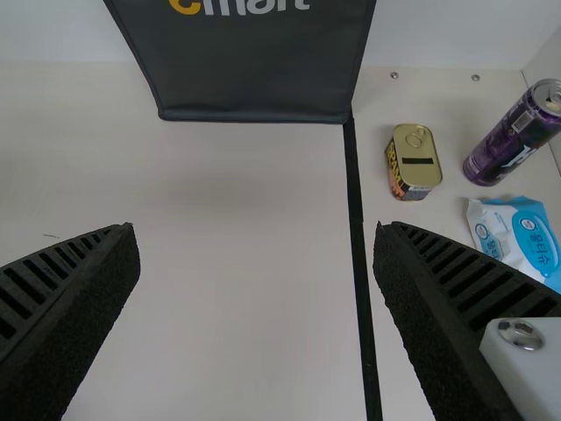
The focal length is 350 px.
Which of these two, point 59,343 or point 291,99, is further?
point 291,99

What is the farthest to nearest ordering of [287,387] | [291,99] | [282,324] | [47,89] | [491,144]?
[47,89]
[291,99]
[491,144]
[282,324]
[287,387]

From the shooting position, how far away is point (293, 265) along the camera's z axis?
0.446m

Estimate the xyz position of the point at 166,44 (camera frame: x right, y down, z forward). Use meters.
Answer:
(-0.141, -0.205, 0.423)

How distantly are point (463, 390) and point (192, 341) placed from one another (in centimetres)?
39.0

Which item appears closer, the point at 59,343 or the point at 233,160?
the point at 59,343

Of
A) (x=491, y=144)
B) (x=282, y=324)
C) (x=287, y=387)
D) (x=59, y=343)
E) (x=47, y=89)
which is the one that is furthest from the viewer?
(x=47, y=89)

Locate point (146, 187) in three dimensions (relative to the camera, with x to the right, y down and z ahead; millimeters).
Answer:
(-192, -33, 490)

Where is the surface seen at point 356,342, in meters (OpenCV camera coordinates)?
(0.089, 0.157, 0.408)

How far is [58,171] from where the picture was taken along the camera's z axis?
0.499 metres

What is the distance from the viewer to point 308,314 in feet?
1.380

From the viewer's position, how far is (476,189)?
1.635 ft

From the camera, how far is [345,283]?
437 millimetres

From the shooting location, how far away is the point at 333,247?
457 mm

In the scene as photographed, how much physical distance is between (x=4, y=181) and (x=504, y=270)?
613 mm

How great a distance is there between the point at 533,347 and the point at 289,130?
0.499 m

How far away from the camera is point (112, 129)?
532 millimetres

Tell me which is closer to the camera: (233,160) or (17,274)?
(17,274)

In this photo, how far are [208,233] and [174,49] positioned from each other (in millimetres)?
238

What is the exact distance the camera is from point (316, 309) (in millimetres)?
423

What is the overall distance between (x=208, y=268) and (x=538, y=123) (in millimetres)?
421

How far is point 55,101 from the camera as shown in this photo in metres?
0.554

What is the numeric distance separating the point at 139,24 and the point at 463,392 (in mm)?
462
